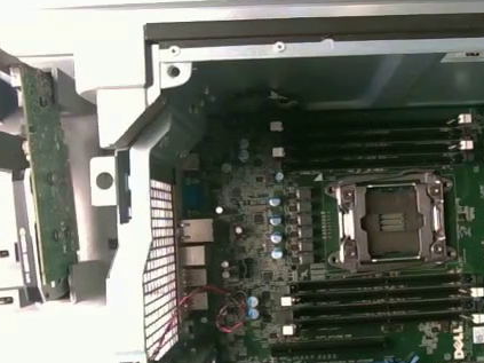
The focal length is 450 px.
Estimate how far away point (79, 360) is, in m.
0.368
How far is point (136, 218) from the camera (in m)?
0.224
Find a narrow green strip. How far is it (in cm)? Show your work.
Pixel: (49, 181)
Opposite edges: (38, 68), (63, 297)
Size in the image = √((63 − 38)² + (297 − 68)²) = 230 px
Actual size ≈ 16.3 cm
Distance = focal length × actual size / size in the image = 450 × 16.3 / 230 = 31.9 cm
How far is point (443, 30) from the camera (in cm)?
21.6
